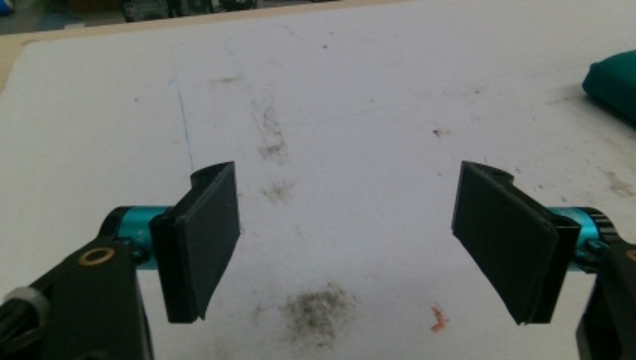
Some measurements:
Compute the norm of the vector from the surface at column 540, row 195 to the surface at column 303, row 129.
6.2 inches.
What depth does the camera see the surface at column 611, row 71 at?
9.9 inches.
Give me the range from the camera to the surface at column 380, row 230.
7.0 inches.
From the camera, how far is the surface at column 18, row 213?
7.0 inches.
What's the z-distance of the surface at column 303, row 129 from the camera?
9.2 inches.
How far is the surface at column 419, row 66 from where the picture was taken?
11.9 inches.
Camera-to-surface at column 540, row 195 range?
7.8 inches.
